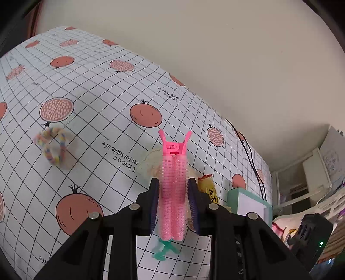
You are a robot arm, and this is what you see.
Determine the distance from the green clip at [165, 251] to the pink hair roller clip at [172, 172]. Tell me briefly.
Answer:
~5.2 inches
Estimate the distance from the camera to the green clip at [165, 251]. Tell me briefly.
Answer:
It's about 5.8 inches away.
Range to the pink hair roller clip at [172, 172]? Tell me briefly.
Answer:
Looks like 4.5 inches.
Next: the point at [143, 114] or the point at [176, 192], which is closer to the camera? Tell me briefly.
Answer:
Pretty sure it's the point at [176, 192].
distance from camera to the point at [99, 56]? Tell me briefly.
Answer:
It's about 10.4 inches away.
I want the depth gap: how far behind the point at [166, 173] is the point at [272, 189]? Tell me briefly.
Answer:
Approximately 15.1 inches.
